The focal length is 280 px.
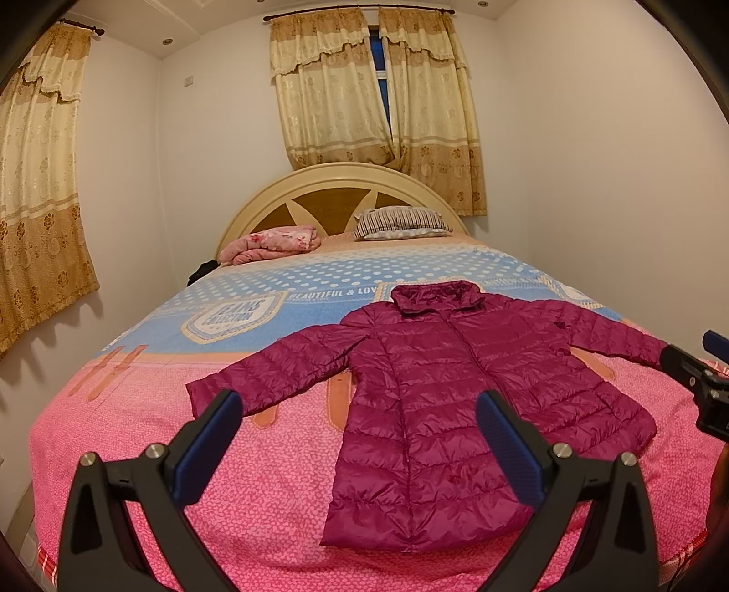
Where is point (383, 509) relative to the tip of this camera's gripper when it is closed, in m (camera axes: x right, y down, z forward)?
(0.026, 0.153, 0.085)

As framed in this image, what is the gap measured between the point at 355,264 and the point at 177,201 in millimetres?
1728

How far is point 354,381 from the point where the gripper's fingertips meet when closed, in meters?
0.312

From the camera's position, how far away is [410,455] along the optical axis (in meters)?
0.273

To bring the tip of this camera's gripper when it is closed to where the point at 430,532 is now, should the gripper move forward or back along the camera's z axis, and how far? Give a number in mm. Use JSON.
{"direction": "forward", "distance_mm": 56}

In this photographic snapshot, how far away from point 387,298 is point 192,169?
78.27 inches

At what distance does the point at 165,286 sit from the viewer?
183.3 centimetres

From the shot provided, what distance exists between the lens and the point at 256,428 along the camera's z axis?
1.100 feet

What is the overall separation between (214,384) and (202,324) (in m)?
0.376

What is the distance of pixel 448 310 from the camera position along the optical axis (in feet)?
1.983

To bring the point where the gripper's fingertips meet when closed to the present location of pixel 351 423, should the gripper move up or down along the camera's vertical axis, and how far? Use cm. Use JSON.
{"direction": "down", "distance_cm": 9.9}

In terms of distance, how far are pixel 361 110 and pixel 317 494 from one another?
2075 mm

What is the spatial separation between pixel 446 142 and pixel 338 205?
925 mm

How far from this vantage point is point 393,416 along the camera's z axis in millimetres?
331

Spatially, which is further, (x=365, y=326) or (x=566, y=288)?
(x=566, y=288)

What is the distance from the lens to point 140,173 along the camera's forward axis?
143.1 centimetres

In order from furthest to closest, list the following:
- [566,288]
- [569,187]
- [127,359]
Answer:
1. [569,187]
2. [566,288]
3. [127,359]

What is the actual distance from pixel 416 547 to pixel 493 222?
2.207m

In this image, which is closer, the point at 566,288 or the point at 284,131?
the point at 566,288

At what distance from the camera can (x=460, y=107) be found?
153.3 centimetres

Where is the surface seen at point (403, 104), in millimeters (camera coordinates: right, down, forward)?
(328, -1451, 1547)

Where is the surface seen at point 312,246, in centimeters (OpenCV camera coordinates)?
(-24.9, -36.3, 152.2)

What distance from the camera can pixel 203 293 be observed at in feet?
3.277

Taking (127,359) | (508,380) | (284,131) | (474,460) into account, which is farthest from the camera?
(284,131)

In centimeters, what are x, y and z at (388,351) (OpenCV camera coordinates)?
(5.3, 6.8, 46.5)

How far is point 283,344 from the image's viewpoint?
520mm

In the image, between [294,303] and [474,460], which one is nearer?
[474,460]
